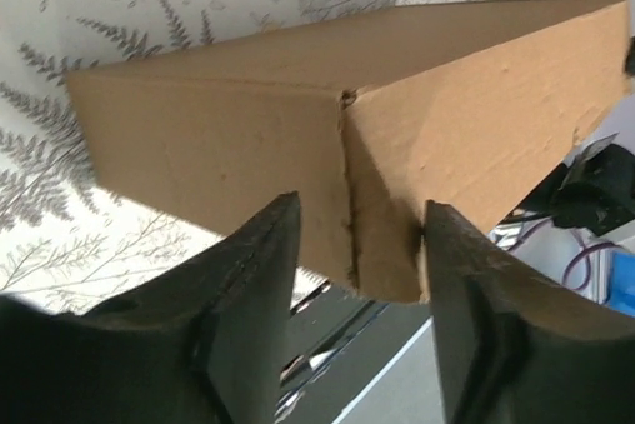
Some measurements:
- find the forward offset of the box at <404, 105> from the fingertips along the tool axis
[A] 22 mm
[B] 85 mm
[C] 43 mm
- [A]
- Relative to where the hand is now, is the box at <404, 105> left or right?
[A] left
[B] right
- [B]
